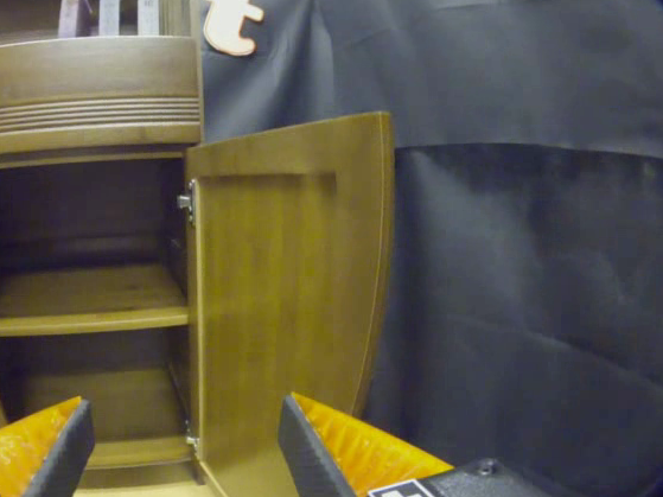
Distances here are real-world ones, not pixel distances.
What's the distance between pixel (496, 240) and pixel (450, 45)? Looks like 19.5 in.
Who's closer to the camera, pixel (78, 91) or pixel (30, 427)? That would be pixel (30, 427).
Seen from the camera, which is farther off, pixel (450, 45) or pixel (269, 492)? Pixel (450, 45) is the farther one.
